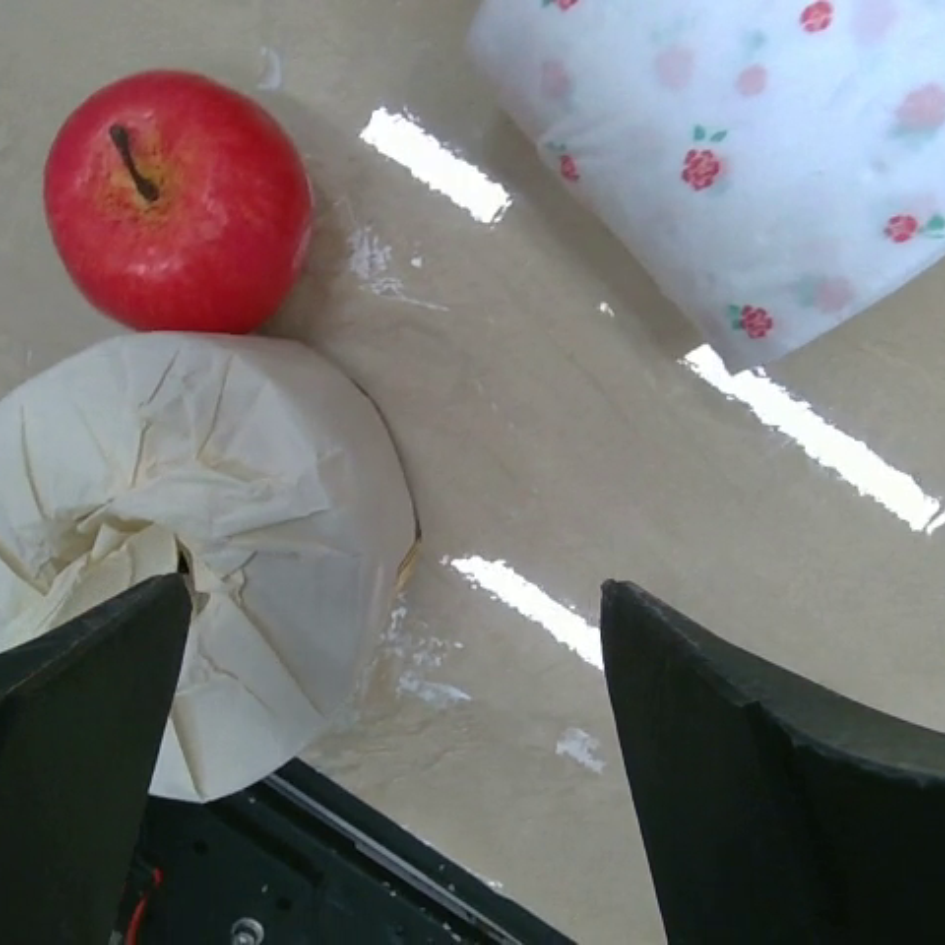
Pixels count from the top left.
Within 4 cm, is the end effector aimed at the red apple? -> No.
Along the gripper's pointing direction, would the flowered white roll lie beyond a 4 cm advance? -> Yes.
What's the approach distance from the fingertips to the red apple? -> ~11.7 cm.
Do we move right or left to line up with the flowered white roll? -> Right.
